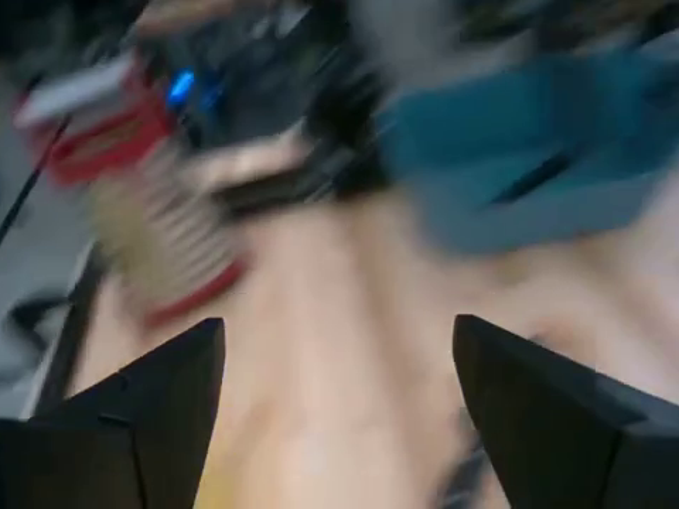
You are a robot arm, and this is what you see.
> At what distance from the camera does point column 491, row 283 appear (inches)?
Maybe 18.0 in.
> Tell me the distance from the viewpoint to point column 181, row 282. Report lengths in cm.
The camera is 49.1 cm from point column 181, row 282.
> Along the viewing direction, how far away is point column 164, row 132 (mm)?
Point column 164, row 132 sits about 420 mm away.
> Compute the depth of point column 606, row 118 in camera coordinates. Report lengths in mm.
About 569 mm.
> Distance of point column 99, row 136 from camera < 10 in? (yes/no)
No.
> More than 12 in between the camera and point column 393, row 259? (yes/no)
Yes.
